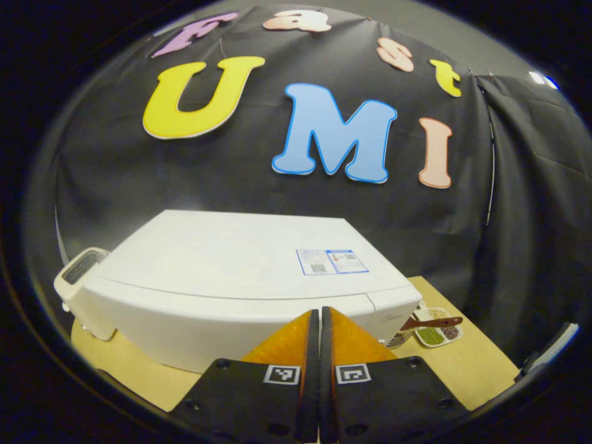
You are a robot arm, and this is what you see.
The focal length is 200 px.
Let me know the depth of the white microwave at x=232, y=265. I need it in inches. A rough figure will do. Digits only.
9
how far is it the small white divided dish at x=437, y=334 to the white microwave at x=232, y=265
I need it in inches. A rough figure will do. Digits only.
22
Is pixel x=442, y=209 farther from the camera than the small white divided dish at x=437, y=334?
Yes.
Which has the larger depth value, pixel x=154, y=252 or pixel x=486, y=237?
pixel x=486, y=237
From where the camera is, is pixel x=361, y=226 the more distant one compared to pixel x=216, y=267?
Yes.
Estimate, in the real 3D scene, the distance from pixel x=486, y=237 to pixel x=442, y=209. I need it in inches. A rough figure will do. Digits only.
12
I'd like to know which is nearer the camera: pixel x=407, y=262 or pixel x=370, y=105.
pixel x=370, y=105
